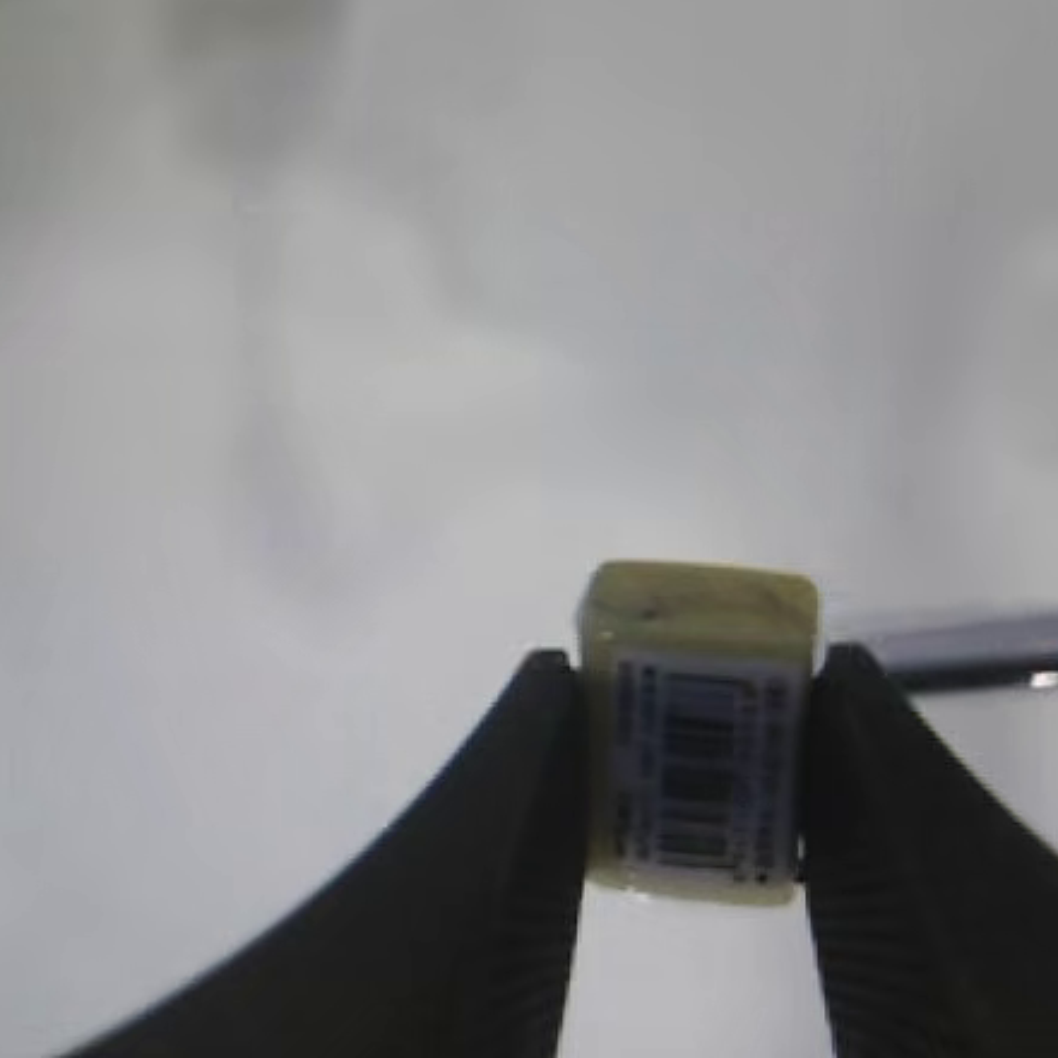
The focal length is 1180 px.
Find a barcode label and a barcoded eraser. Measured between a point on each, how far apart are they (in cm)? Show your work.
Barcode label: at (703, 763), depth ≈ 11.0 cm
Barcoded eraser: at (698, 650), depth ≈ 10.7 cm
Offset across the image ≈ 1.1 cm
Depth offset = 11.0 − 10.7 = 0.3 cm
Total distance = √(offset across the image² + depth offset²) = √(1.1² + 0.3²) = 1.1 cm
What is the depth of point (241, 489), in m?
0.215
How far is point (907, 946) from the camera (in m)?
0.073
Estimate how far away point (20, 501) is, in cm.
22.3
